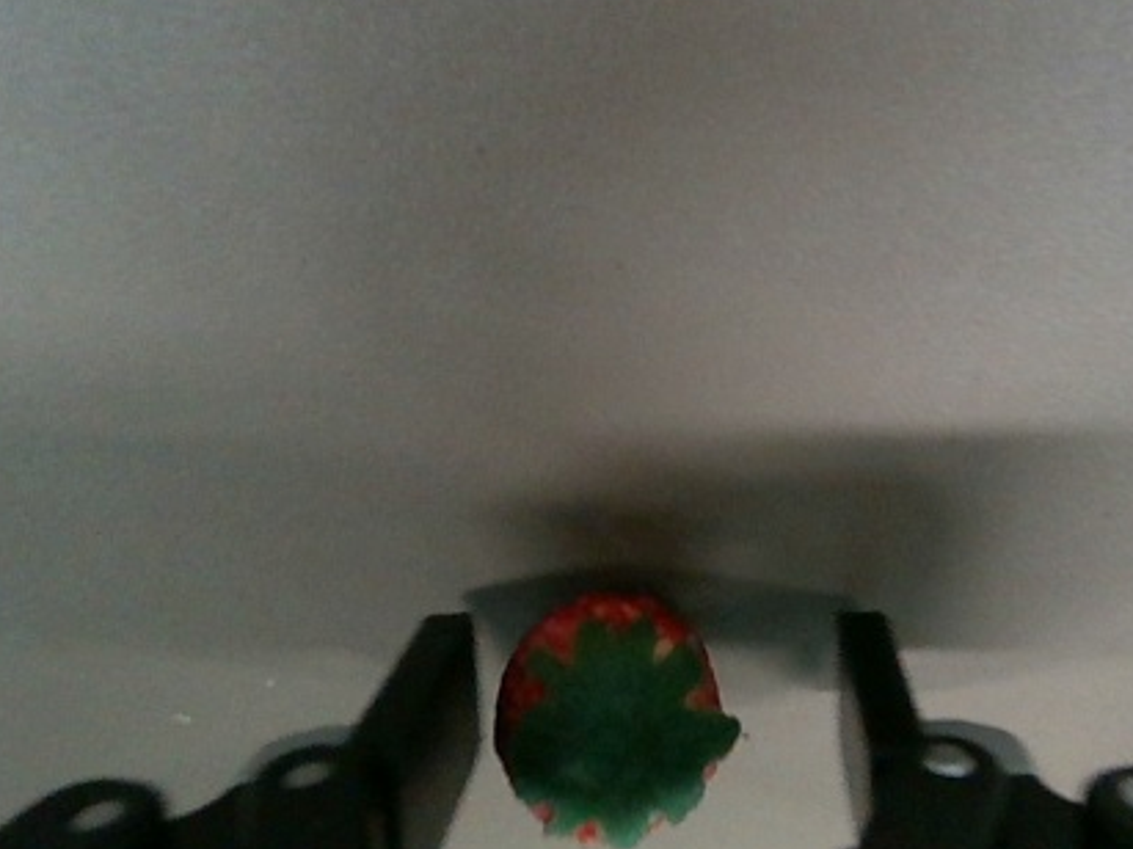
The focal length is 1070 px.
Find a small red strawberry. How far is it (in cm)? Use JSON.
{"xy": [613, 731], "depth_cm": 13.4}
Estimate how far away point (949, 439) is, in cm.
13.6
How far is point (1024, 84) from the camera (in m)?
0.111
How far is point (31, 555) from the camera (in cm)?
15.4
